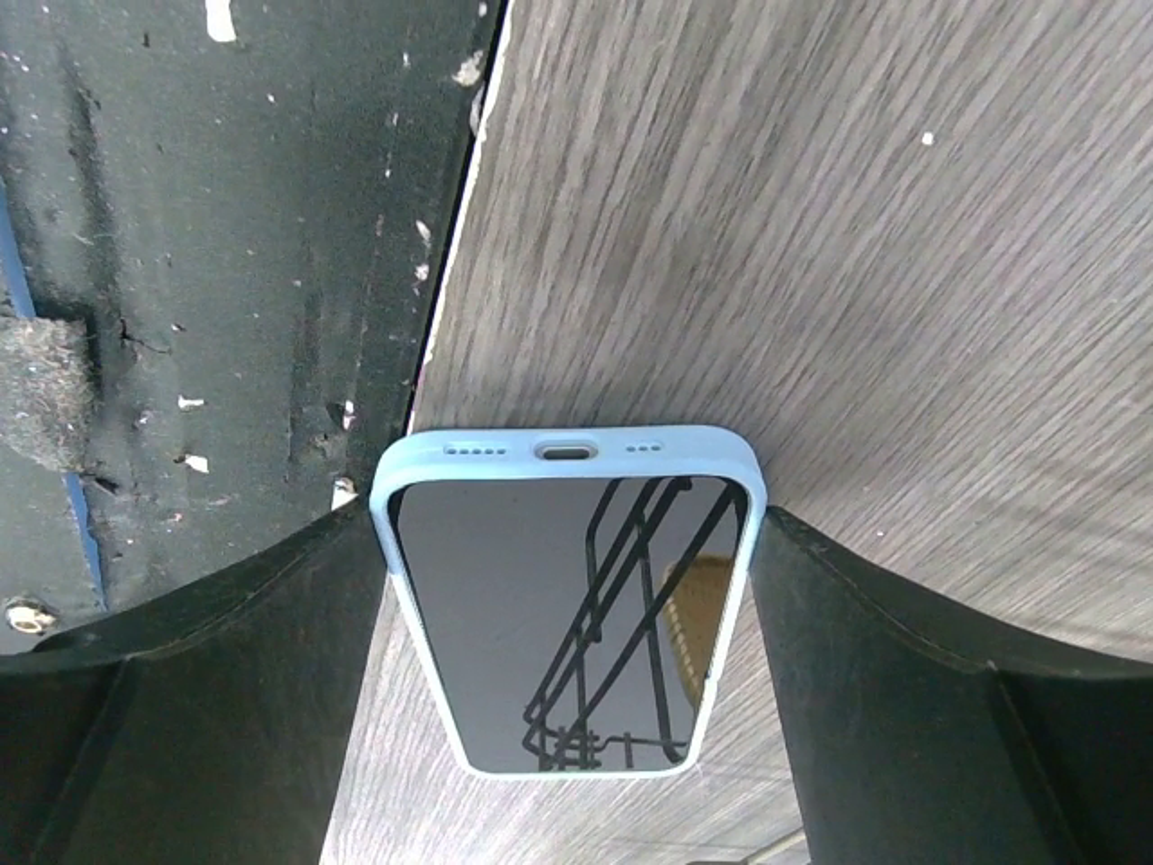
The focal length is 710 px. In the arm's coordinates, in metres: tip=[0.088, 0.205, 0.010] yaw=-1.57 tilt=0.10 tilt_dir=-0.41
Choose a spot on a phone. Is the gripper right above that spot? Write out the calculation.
Phone: pixel (570, 563)
Where the gripper would land: (566, 516)
Offset right in the picture: about 0.000 m
Offset up in the picture: about -0.001 m
Picture right, in the arm's axes = (cos(yaw), sin(yaw)) = (cos(-1.57), sin(-1.57)) = (0.001, -1.000)
Picture up, in the arm's axes = (-sin(yaw), cos(yaw)) = (1.000, 0.001)
Move = offset right * picture right + offset up * picture up = 0.000 * (0.001, -1.000) + (-0.001) * (1.000, 0.001) = (-0.001, 0.000) m
Target = tip + move = (0.088, 0.205) + (-0.001, 0.000) = (0.087, 0.205) m
Length of the move = sqrt((-0.001)^2 + 0.000^2) = 0.001 m
Lined up (within 0.02 m)? 0.001 < 0.02, so yes
